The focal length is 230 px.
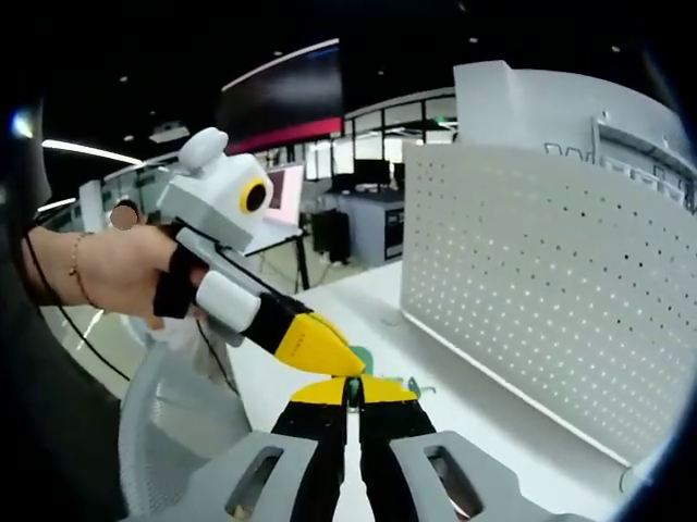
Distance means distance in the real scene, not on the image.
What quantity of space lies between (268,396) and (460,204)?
0.44m

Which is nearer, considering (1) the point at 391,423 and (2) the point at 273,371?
(1) the point at 391,423

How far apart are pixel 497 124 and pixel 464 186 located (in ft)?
8.22

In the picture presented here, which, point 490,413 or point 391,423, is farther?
point 490,413

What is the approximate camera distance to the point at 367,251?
2.59 m

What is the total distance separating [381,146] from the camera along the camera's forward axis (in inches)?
160.06

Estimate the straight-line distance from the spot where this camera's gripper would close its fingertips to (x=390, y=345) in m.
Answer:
0.33

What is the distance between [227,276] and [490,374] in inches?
16.95

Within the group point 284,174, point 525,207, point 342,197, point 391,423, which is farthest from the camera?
point 342,197

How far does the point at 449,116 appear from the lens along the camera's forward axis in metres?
2.85

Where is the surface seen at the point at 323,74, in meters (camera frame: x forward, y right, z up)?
(0.485, -0.084, 0.565)

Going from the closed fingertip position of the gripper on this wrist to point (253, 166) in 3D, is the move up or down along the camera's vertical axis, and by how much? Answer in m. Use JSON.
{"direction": "up", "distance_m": 0.126}

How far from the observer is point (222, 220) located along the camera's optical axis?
0.13m

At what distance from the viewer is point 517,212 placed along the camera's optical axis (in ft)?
0.81

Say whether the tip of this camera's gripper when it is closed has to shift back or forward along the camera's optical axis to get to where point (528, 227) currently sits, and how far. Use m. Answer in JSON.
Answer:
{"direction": "forward", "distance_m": 0.110}

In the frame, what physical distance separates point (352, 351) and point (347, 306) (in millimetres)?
446

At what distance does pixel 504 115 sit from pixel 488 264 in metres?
2.58

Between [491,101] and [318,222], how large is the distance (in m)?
2.56

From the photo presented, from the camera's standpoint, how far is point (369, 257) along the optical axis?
2.59m

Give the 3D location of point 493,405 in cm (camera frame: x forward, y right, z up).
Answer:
(27.7, 23.1, -22.2)

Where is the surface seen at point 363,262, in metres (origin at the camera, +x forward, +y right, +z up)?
(2.701, 0.120, 0.080)

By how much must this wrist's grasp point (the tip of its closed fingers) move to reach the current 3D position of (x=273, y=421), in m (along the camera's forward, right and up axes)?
(0.153, -0.131, -0.176)

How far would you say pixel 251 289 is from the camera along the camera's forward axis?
10.9 cm

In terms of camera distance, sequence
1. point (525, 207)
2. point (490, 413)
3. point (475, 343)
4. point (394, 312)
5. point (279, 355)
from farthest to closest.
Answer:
1. point (394, 312)
2. point (475, 343)
3. point (490, 413)
4. point (525, 207)
5. point (279, 355)

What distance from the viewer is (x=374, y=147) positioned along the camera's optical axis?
14.449 ft

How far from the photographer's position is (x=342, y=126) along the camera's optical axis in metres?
0.55

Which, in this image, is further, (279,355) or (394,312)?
(394,312)
